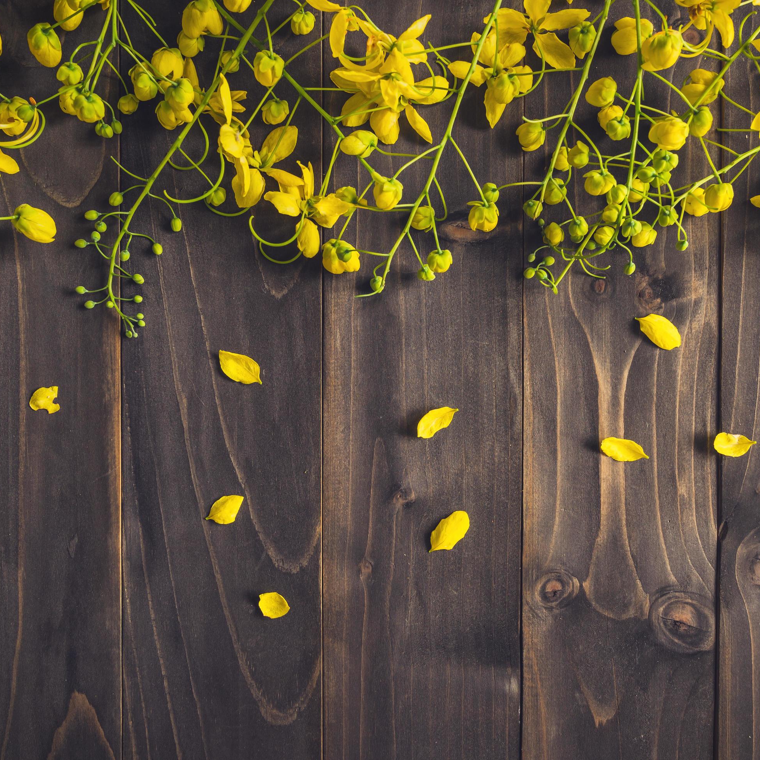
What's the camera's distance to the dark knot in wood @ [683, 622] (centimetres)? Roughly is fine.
Around 46 centimetres
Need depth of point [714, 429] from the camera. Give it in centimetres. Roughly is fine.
Around 45 centimetres
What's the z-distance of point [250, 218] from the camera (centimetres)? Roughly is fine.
Around 43 centimetres
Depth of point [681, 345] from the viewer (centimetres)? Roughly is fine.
Around 45 centimetres
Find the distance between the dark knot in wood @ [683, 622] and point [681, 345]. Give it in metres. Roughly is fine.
Around 0.16 metres
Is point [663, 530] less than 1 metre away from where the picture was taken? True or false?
True
